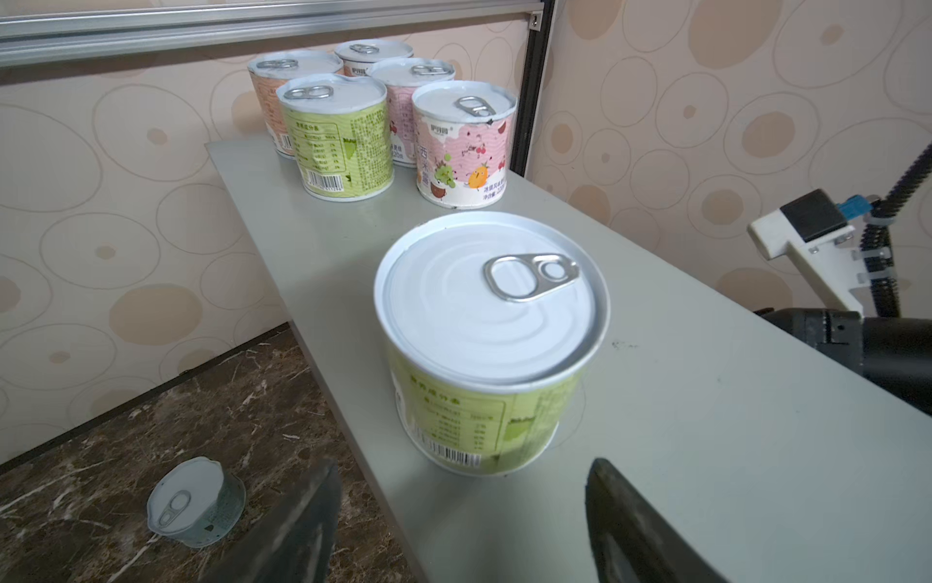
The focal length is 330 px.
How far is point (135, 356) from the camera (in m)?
0.502
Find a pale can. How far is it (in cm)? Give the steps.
Pixel: (195, 501)
Edges: (160, 479), (232, 529)
Span in the image = sqrt((232 - 160)^2 + (529 - 479)^2) = 88 px
True span ≈ 9.7 cm
Distance = focal length * true span / span in the image = 330 * 9.7 / 88 = 36.4 cm
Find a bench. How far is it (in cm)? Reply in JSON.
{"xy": [707, 455], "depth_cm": 13.2}
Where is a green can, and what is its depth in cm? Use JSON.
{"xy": [484, 353], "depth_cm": 9.1}
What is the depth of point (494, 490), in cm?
12.1
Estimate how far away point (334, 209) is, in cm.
24.4
